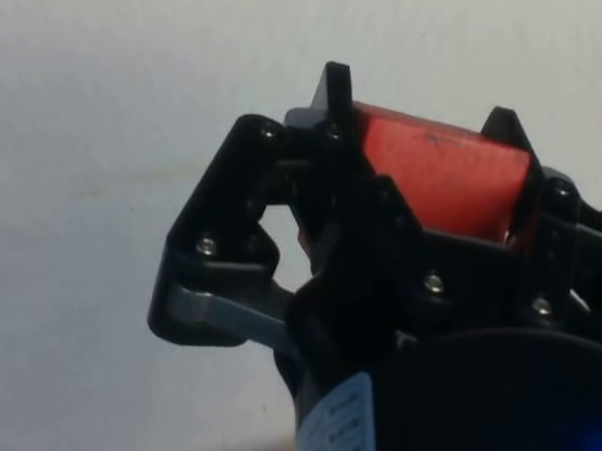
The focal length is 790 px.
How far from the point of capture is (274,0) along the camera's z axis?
1.518 ft

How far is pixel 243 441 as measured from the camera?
562 mm

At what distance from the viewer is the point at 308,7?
46.8 centimetres

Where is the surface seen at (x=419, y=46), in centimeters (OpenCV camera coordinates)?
(7.4, -11.2, 49.1)

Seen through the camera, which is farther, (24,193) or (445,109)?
(445,109)

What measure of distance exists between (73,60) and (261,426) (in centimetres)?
27.9

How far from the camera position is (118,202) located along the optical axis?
484 millimetres

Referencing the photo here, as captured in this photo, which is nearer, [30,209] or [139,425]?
[30,209]

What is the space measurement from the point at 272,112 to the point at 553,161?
199 millimetres

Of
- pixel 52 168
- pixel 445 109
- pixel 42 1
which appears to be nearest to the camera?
pixel 42 1

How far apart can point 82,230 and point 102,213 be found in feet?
0.05

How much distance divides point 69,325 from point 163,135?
5.35 inches

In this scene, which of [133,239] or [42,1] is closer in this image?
[42,1]

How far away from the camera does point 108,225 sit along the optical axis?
48.7 centimetres

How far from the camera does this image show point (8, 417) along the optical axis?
51.6 cm

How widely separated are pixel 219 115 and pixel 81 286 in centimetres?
13.8

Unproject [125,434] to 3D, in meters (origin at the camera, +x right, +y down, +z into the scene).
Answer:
(-0.118, 0.142, 0.539)

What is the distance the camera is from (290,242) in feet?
1.72

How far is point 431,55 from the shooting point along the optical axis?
1.622ft

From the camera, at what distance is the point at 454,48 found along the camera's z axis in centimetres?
49.6

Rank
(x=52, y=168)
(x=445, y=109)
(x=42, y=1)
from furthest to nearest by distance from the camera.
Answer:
(x=445, y=109) → (x=52, y=168) → (x=42, y=1)

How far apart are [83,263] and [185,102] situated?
11.8cm

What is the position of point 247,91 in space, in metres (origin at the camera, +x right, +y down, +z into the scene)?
(-0.032, -0.081, 0.477)
